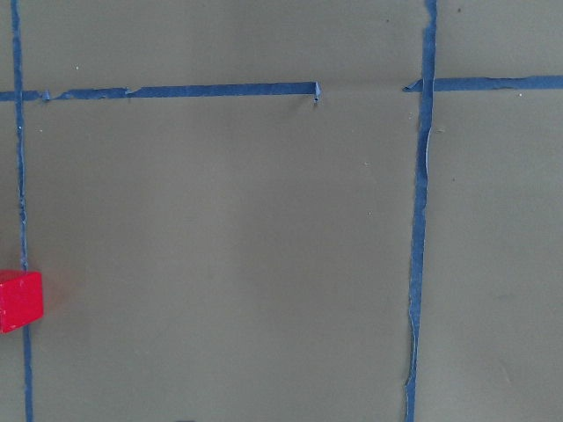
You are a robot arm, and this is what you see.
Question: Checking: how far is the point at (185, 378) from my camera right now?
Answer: I'd estimate 15.8 inches.

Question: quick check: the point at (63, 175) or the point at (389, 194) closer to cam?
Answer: Pretty sure it's the point at (389, 194).

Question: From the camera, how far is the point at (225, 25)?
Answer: Its depth is about 14.3 inches.

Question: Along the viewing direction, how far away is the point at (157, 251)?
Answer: 15.6 inches from the camera.

